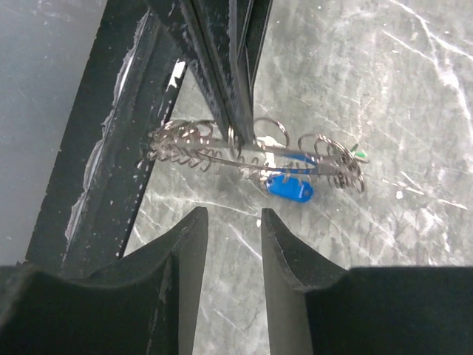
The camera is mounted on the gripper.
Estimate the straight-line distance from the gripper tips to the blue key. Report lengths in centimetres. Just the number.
18.3
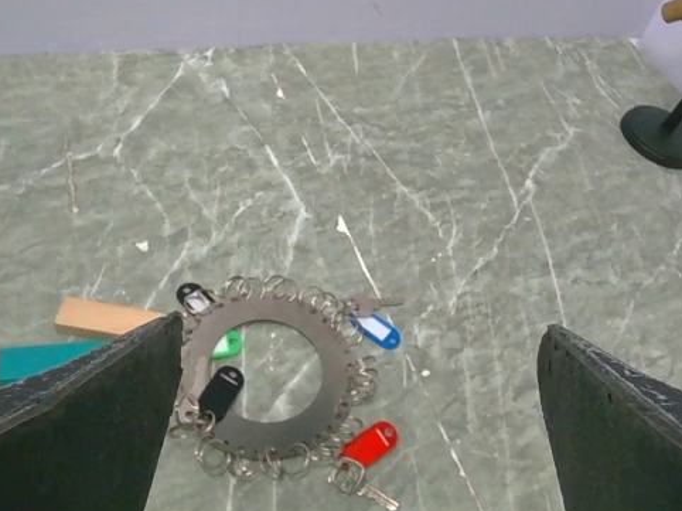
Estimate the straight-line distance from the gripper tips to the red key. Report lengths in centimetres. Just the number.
32.1
